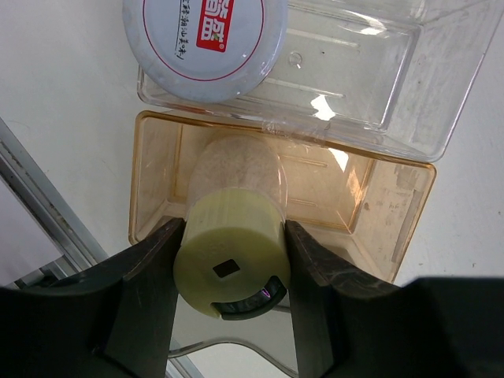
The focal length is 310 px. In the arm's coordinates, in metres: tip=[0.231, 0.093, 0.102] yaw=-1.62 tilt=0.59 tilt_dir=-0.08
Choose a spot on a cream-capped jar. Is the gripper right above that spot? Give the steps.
Cream-capped jar: at (232, 268)
Spot straight below the gripper: (235, 226)
Offset right in the picture ≈ 0.000 m
Offset up in the picture ≈ 0.000 m
Picture right, in the arm's axes = (cos(yaw), sin(yaw)) = (cos(-1.62), sin(-1.62)) = (-0.049, -0.999)
Picture up, in the arm's axes = (-sin(yaw), cos(yaw)) = (0.999, -0.049)
Move = offset right * picture right + offset up * picture up = 0.000 * (-0.049, -0.999) + 0.000 * (0.999, -0.049) = (0.000, 0.000) m
New position = tip + move = (0.231, 0.093) + (0.000, 0.000) = (0.231, 0.093) m
Length of the move = sqrt(0.000^2 + 0.000^2) = 0.000 m
Lined up (within 0.02 m)? 0.000 < 0.02, so yes
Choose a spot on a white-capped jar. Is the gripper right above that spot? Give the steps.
White-capped jar: at (206, 35)
Spot straight below the gripper: (235, 226)
Offset right in the picture ≈ -0.009 m
Offset up in the picture ≈ 0.082 m
Picture right, in the arm's axes = (cos(yaw), sin(yaw)) = (cos(-1.62), sin(-1.62)) = (-0.049, -0.999)
Picture up, in the arm's axes = (-sin(yaw), cos(yaw)) = (0.999, -0.049)
Move = offset right * picture right + offset up * picture up = -0.009 * (-0.049, -0.999) + 0.082 * (0.999, -0.049) = (0.082, 0.005) m
New position = tip + move = (0.231, 0.093) + (0.082, 0.005) = (0.313, 0.098) m
Length of the move = sqrt(0.082^2 + 0.005^2) = 0.082 m
Lined up (within 0.02 m)? 0.082 >= 0.02, so no
